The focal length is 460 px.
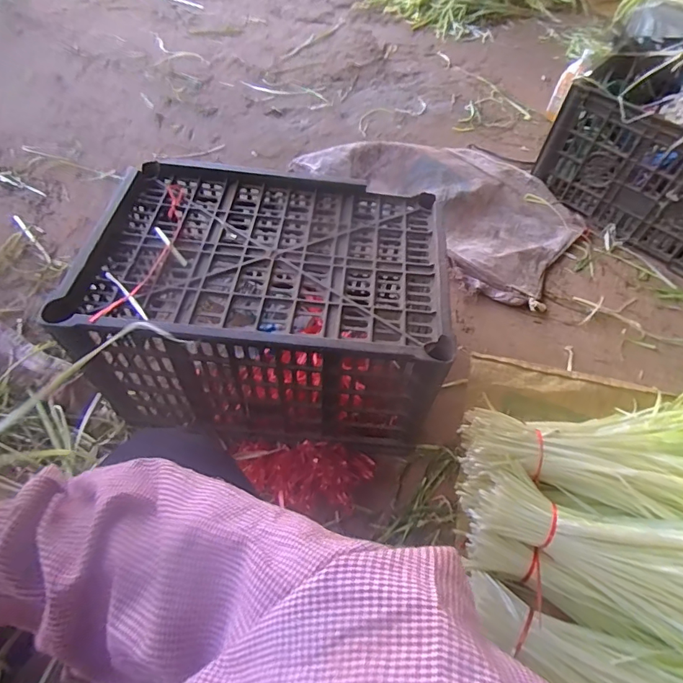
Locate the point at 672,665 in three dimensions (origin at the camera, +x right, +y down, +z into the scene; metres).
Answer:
(0.406, 0.394, 0.569)

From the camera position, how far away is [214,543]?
0.810 feet

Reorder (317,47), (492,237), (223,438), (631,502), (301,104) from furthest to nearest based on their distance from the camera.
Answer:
(317,47), (301,104), (492,237), (223,438), (631,502)

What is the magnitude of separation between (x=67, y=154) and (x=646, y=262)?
145.4 cm

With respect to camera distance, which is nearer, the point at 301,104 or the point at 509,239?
the point at 509,239

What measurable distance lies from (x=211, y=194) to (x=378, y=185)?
514mm

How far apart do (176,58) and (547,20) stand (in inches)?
61.22

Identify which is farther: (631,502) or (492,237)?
(492,237)

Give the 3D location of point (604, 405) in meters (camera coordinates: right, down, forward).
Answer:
(0.486, 0.117, 0.842)

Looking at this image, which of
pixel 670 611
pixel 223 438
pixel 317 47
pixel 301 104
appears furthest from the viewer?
pixel 317 47

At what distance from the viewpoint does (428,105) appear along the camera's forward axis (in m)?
1.413

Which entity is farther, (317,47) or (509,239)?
(317,47)

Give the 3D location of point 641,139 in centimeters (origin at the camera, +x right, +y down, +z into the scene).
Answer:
(64.2, -43.2, 94.7)

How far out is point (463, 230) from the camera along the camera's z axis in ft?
3.548

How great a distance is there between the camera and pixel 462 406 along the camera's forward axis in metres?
0.837

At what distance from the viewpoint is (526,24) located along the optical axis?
6.006 feet

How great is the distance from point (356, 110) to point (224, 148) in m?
0.432

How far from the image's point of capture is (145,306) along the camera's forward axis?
0.600 m

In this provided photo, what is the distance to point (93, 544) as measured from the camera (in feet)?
0.922

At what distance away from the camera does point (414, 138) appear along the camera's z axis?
1.329 meters

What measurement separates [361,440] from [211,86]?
4.012 feet

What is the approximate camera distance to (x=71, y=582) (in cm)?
27.0

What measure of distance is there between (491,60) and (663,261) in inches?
39.54
